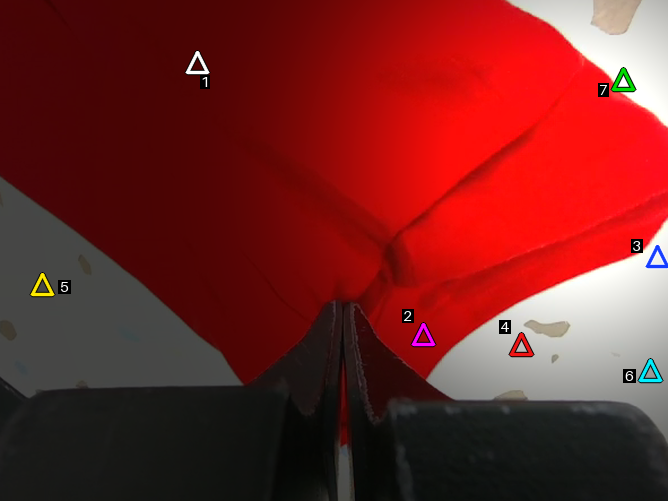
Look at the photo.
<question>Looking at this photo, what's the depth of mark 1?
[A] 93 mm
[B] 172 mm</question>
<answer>[B]</answer>
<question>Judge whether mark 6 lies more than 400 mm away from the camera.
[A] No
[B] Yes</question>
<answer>[A]</answer>
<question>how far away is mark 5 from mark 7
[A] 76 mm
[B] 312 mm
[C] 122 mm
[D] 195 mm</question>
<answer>[B]</answer>
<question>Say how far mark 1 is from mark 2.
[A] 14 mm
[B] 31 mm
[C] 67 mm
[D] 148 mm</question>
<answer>[D]</answer>
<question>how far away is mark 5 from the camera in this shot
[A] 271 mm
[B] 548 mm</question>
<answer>[A]</answer>
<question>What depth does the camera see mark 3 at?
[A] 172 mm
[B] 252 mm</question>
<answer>[A]</answer>
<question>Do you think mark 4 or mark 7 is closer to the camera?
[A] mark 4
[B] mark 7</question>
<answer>[B]</answer>
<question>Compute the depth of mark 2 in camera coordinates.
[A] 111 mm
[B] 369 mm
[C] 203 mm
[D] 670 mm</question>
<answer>[C]</answer>
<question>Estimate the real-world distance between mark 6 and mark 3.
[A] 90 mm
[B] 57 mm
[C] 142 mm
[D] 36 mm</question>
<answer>[B]</answer>
